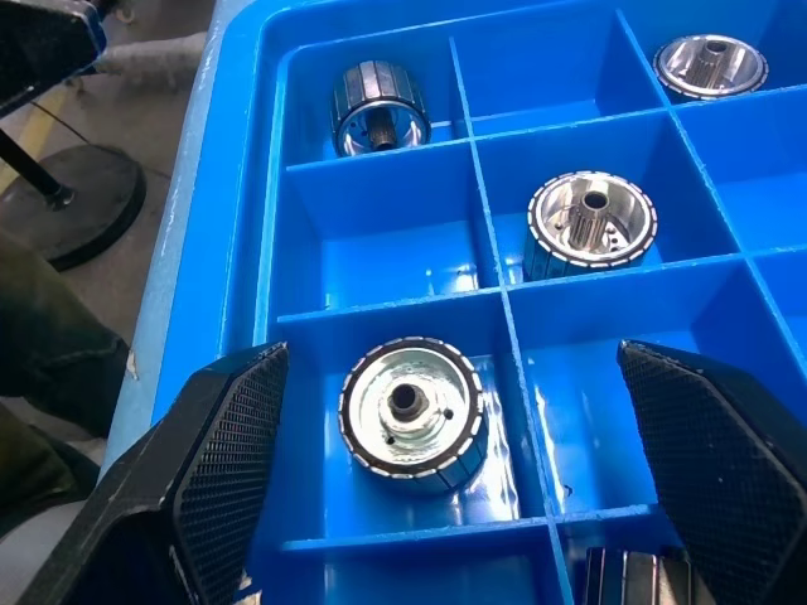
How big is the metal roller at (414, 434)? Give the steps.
Actual size ≈ 3.7 cm
Endpoints: (401, 340), (422, 492)
Size in pixels = sqrt((422 - 401)^2 + (492 - 340)^2) = 153 px
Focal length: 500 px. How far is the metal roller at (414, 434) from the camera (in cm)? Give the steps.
Distance = focal length * actual size / size in pixels = 500 * 3.7 / 153 = 12.1 cm
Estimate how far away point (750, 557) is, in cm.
6.5
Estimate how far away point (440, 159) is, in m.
0.148
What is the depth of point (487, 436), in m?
0.127
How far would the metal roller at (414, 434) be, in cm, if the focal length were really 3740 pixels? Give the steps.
Distance = focal length * actual size / size in pixels = 3740 * 3.7 / 153 = 90.4 cm
